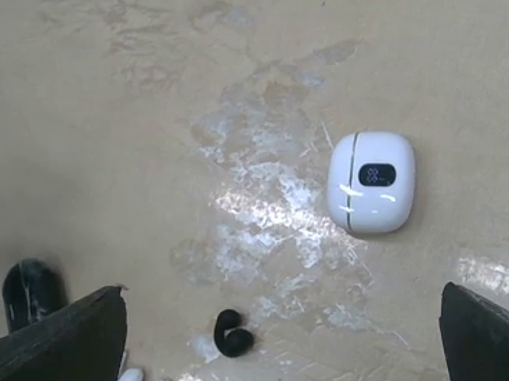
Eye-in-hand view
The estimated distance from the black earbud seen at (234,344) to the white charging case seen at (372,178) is 11.6 cm.
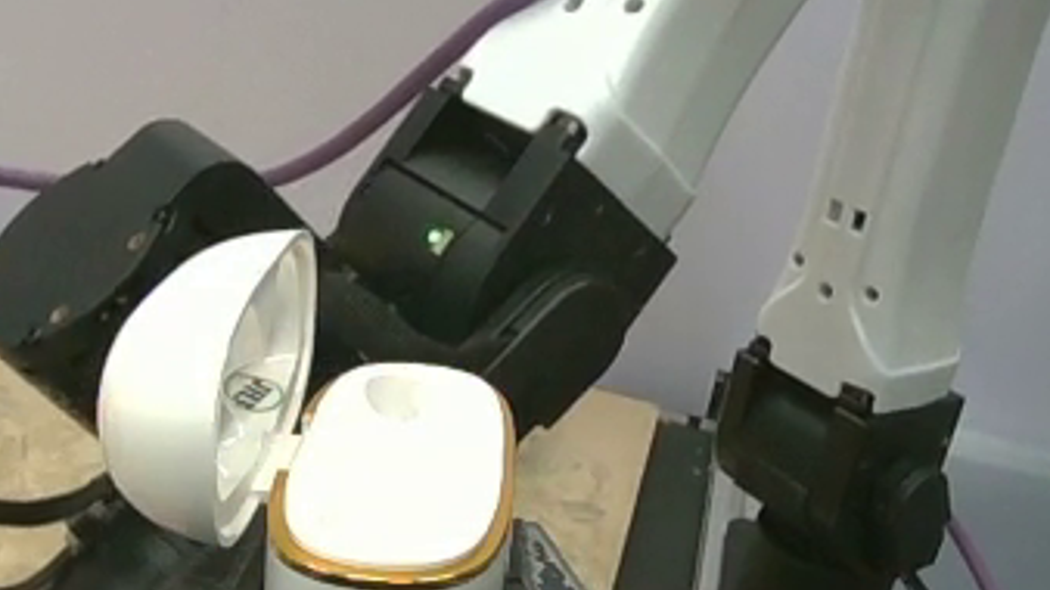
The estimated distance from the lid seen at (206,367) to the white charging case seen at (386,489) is 2.1 cm.
